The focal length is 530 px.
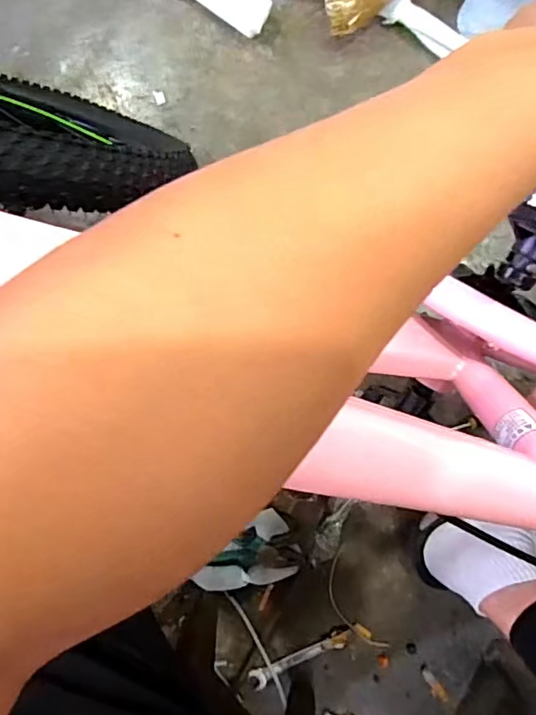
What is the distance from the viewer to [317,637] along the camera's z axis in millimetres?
731

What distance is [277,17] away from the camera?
690 millimetres

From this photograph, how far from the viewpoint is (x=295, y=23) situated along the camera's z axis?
69.3 cm

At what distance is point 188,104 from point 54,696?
0.677 metres

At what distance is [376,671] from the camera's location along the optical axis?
0.720 m

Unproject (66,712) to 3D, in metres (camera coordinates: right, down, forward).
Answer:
(-0.129, 0.225, 0.343)

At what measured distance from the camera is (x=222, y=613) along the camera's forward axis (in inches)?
28.71

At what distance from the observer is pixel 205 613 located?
61.8 centimetres

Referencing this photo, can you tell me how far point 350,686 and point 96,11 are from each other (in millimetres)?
967

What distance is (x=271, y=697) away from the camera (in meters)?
0.730

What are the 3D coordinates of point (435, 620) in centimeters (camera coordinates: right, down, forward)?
(22.0, 34.5, 71.6)

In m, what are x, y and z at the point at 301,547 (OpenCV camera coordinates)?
(0.043, 0.246, 0.699)

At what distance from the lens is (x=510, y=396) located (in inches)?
14.31

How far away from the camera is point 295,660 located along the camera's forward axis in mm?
720

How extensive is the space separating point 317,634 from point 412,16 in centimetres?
81.2

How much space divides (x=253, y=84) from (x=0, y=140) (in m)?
0.477

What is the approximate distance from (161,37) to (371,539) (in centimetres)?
73.0

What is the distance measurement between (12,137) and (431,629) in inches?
28.99
